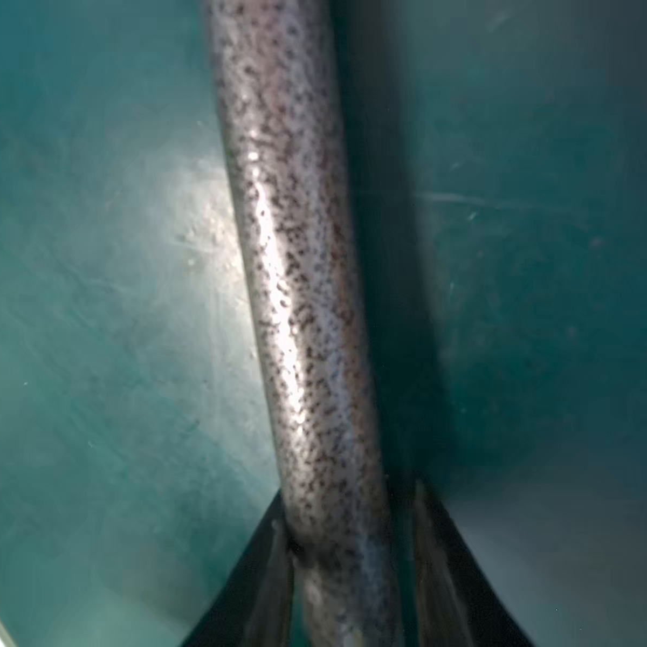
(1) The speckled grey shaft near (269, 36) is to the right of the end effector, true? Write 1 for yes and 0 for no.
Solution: 0
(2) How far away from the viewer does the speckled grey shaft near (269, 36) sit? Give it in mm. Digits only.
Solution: 64
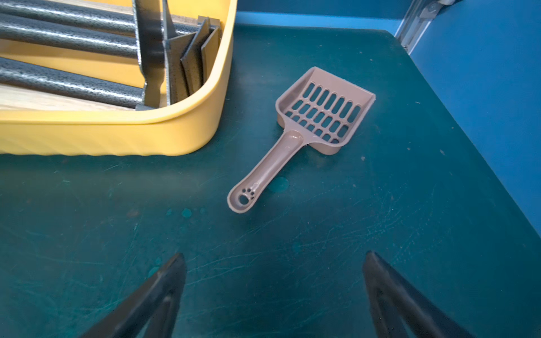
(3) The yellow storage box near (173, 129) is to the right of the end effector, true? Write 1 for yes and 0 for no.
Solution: 0
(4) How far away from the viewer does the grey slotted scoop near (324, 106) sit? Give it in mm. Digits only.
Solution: 238
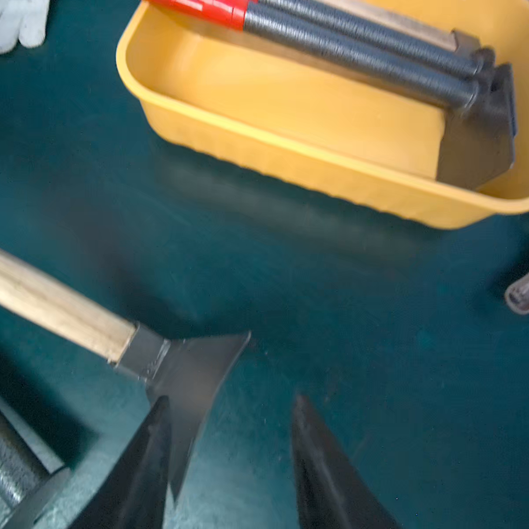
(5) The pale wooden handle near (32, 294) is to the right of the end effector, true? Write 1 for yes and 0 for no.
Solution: 0
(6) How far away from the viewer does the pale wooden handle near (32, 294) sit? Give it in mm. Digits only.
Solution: 168
